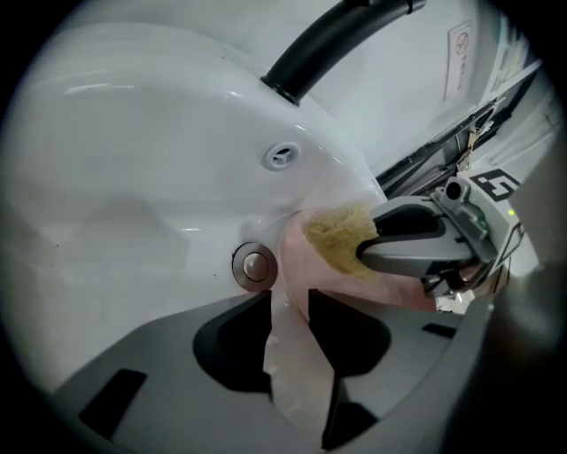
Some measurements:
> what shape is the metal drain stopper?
it's round.
> Give me the range from the camera to the spot at pixel (236,164). In m, please. Digits only.
0.093
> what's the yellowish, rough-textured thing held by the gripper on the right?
it's a sponge.
> Now determine: the drain at (253,265) or the spot at pixel (304,138), which is farther from the camera?
drain at (253,265)
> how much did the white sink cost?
can't tell from the photo
